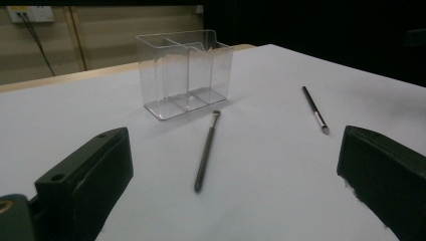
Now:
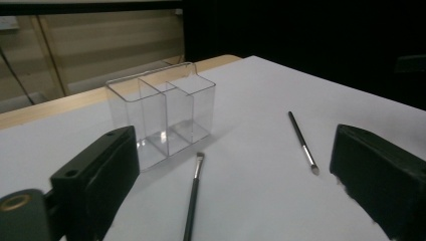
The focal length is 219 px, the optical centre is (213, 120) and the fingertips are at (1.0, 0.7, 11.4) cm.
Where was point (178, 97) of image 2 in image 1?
[199, 63]
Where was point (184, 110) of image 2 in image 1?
[203, 77]
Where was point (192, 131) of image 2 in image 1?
[209, 95]
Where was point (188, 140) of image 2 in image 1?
[205, 101]
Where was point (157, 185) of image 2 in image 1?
[175, 132]
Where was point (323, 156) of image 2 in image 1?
[333, 121]
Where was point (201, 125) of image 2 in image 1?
[218, 91]
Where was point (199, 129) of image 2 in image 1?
[216, 94]
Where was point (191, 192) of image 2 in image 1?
[206, 138]
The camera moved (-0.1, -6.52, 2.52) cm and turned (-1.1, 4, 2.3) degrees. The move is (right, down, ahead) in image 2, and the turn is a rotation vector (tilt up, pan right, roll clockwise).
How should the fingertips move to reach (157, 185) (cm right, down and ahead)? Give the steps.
In image 1: (175, 132)
Lens distortion: small
Corrected for the turn = (175, 132) rotated by (1.1, -4, -2.3) degrees = (160, 130)
Parallax in y = 130 − 185 = -55 px
Pixels from centre = 130 − 120 = 10 px
Depth = (focal length × move down − pixels from centre × move ahead) / parallax = (219 × (-6.52) − 10 × 2.52) / (-55) = (-1427.88 − 25.2) / (-55) = -1453.08 / (-55) = 26.4 cm
Right of the camera = (x − centre x) × depth / focal length = (157 − 213) × 26.4 / 219 = -6.8 cm
Down from the camera = (y − centre y) × depth / focal length = (185 − 120) × 26.4 / 219 = 7.8 cm
From the fingertips = (right, down, depth) − fingertips = (-6.8, 7.8, 26.4) − (1.0, 0.7, 11.4) = (-7.8, 7.1, 15.0) cm
Would closing now pinch that exact spot? no
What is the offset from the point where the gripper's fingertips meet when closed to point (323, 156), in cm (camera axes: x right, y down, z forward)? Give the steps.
In image 1: (333, 121)
Lens distortion: small
Corrected for the turn = (333, 121) rotated by (1.1, -4, -2.3) degrees = (314, 112)
Parallax in y = 112 − 156 = -44 px
Pixels from centre = 112 − 120 = -8 px
Depth = (focal length × move down − pixels from centre × move ahead) / parallax = (219 × (-6.52) − (-8) × 2.52) / (-44) = (-1427.88 − (-20.16)) / (-44) = -1407.72 / (-44) = 32.0 cm
Right of the camera = (x − centre x) × depth / focal length = (323 − 213) × 32.0 / 219 = 16.1 cm
Down from the camera = (y − centre y) × depth / focal length = (156 − 120) × 32.0 / 219 = 5.3 cm
From the fingertips = (right, down, depth) − fingertips = (16.1, 5.3, 32.0) − (1.0, 0.7, 11.4) = (15.1, 4.6, 20.6) cm
Would closing now pinch that exact spot? no
